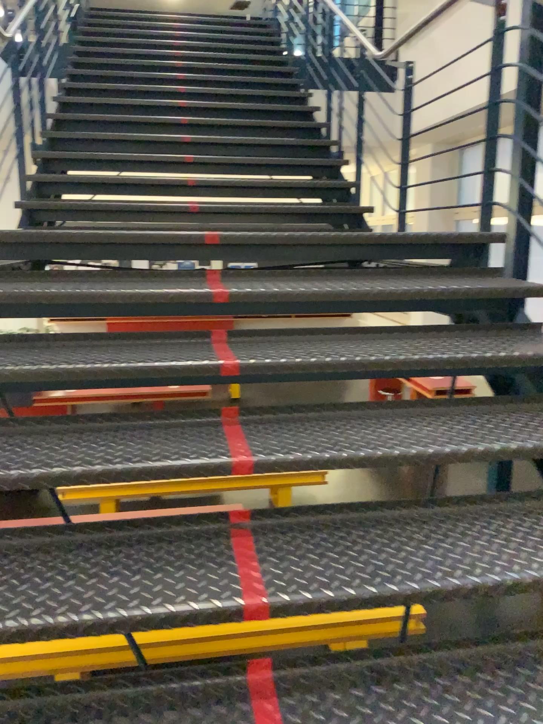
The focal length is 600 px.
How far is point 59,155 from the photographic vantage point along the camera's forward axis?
4.19m

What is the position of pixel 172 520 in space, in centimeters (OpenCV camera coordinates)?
(-23, 39, 142)

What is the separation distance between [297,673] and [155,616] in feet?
1.06

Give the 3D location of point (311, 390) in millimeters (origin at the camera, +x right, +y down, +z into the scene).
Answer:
(123, 110, 1817)

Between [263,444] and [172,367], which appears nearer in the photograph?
[263,444]

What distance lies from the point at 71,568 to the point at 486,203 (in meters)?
2.10

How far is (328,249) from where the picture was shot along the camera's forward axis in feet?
7.77

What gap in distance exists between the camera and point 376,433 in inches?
61.7

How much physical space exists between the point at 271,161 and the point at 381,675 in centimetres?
382

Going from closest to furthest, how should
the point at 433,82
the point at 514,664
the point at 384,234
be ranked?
the point at 514,664, the point at 384,234, the point at 433,82

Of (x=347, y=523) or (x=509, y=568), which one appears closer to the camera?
(x=509, y=568)

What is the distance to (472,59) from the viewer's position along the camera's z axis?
8.50ft

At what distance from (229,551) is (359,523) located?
0.33 m

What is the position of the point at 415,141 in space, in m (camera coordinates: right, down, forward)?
(0.78, -1.14, 3.22)

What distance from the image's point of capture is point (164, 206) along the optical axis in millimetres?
3703

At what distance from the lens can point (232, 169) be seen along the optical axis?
425 cm

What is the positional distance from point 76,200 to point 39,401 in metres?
2.35

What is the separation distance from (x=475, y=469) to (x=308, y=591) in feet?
2.01

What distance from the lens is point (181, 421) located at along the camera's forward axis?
5.32 feet

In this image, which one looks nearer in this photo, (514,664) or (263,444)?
(514,664)

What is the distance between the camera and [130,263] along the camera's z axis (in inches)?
85.0

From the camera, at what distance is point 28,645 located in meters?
1.08

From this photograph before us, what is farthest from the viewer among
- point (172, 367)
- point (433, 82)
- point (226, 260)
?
point (433, 82)
